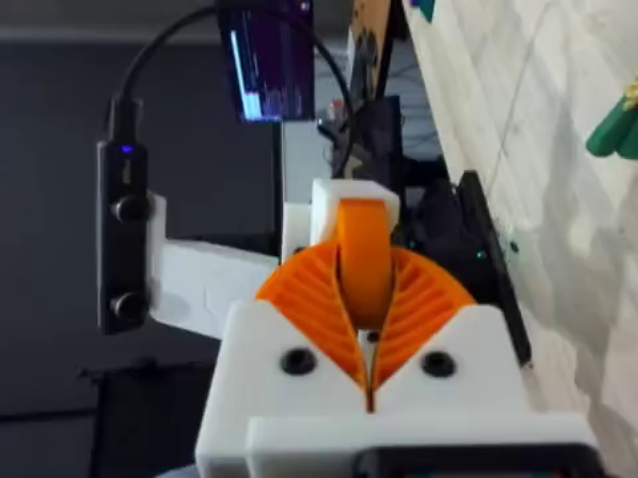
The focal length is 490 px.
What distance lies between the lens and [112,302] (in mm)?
331

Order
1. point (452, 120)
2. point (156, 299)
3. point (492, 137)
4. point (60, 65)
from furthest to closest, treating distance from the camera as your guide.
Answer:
point (60, 65), point (452, 120), point (492, 137), point (156, 299)

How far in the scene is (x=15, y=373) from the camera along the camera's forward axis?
92.39 inches

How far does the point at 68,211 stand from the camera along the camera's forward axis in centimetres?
265.3

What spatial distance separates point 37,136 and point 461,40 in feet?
9.58

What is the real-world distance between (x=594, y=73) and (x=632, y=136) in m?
0.08

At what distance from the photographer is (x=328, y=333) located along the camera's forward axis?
0.16 metres

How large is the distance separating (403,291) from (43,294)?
2682mm

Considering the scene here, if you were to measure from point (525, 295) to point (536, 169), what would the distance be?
105 millimetres

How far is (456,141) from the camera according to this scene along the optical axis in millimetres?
550

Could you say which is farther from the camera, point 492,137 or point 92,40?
point 92,40

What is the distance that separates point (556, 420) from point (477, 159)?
408 mm

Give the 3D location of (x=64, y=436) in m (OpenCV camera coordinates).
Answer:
(-1.106, 0.863, 2.225)

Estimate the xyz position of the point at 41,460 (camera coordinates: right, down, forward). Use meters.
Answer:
(-1.190, 0.956, 2.207)

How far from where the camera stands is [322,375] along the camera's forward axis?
13.8cm

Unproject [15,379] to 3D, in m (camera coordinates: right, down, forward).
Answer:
(-1.379, 0.640, 2.338)

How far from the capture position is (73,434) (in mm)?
2220

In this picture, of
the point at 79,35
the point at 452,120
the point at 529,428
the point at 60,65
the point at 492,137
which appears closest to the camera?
the point at 529,428

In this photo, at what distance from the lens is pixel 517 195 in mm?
400

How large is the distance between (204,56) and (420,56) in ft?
11.03

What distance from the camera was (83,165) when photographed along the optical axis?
276.0cm

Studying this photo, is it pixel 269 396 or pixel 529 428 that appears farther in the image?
pixel 269 396

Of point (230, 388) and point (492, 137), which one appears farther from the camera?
point (492, 137)
